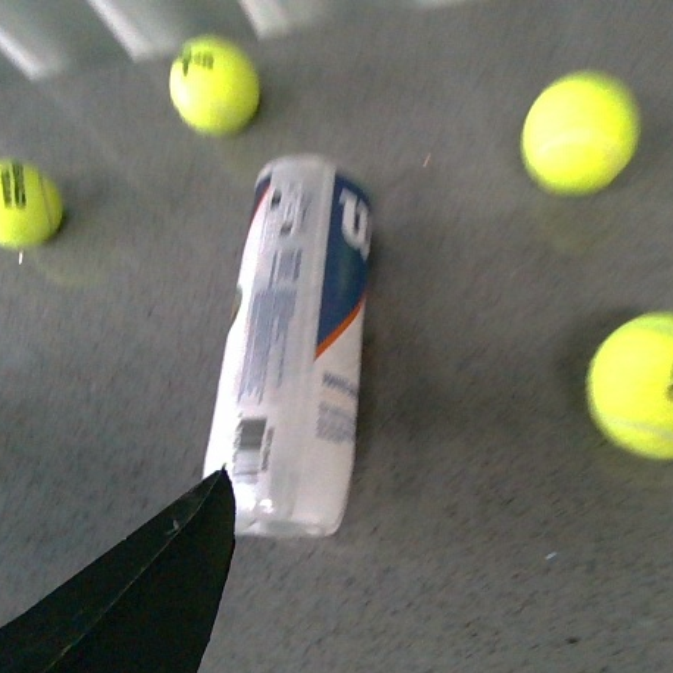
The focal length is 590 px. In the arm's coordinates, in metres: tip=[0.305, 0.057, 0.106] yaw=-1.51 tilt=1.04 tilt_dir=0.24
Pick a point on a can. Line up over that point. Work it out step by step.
Can: pixel (282, 432)
Going straight down, the gripper lands at: (560, 605)
Offset right in the image ≈ -0.117 m
Offset up in the image ≈ 0.071 m
Image right, in the arm's axes = (cos(yaw), sin(yaw)) = (cos(-1.51), sin(-1.51)) = (0.061, -0.998)
Image up, in the arm's axes = (-sin(yaw), cos(yaw)) = (0.998, 0.061)
Move = offset right × image right + offset up × image up = -0.117 × (0.061, -0.998) + 0.071 × (0.998, 0.061) = (0.064, 0.121) m
New position = tip + move = (0.305, 0.057) + (0.064, 0.121) = (0.369, 0.178) m
Distance to move = √(0.064² + 0.121²) = 0.137 m
Lined up to begin with (within 0.02 m)? 0.137 ≥ 0.02, so no
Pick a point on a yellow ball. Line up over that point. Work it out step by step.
Yellow ball: pixel (664, 381)
Going straight down, the gripper lands at: (560, 605)
Offset right in the image ≈ 0.055 m
Offset up in the image ≈ 0.080 m
Image right, in the arm's axes = (cos(yaw), sin(yaw)) = (cos(-1.51), sin(-1.51)) = (0.061, -0.998)
Image up, in the arm's axes = (-sin(yaw), cos(yaw)) = (0.998, 0.061)
Move = offset right × image right + offset up × image up = 0.055 × (0.061, -0.998) + 0.080 × (0.998, 0.061) = (0.083, -0.050) m
New position = tip + move = (0.305, 0.057) + (0.083, -0.050) = (0.388, 0.007) m
Distance to move = √(0.083² + (-0.050)²) = 0.097 m
Lined up to begin with (within 0.02 m)? 0.097 ≥ 0.02, so no
